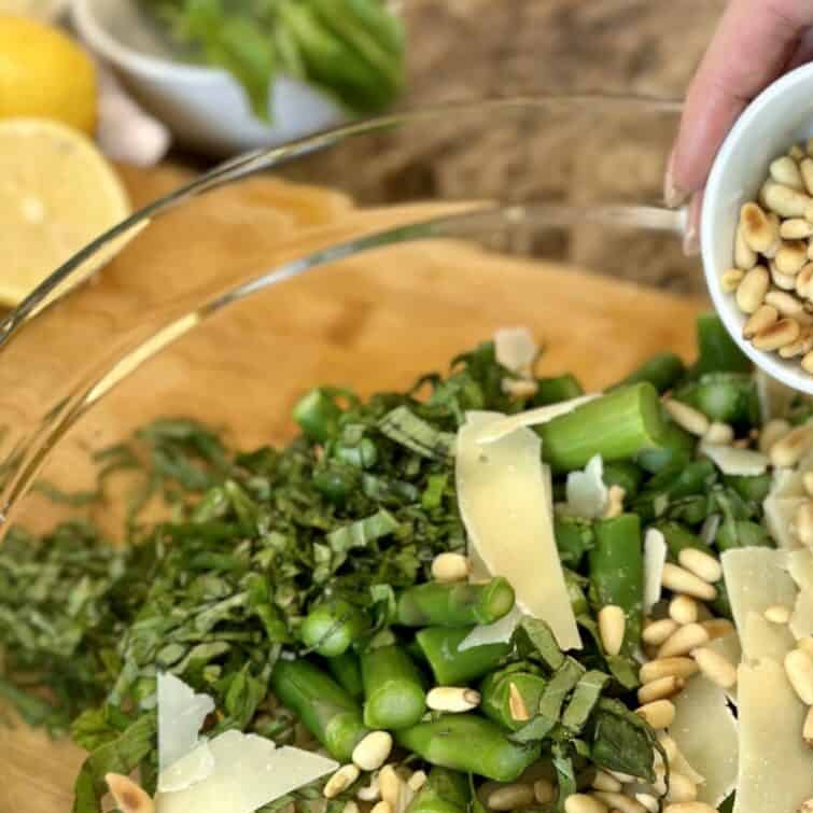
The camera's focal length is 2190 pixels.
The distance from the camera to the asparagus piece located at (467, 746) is 42.1 cm.
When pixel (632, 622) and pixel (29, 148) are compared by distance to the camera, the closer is pixel (632, 622).
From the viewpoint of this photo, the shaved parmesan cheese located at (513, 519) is 44.8 cm away.
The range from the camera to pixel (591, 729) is 41.9 cm.
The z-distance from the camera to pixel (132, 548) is 50.2 cm.
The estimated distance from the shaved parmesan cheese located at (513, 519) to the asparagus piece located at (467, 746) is 5.2 cm.
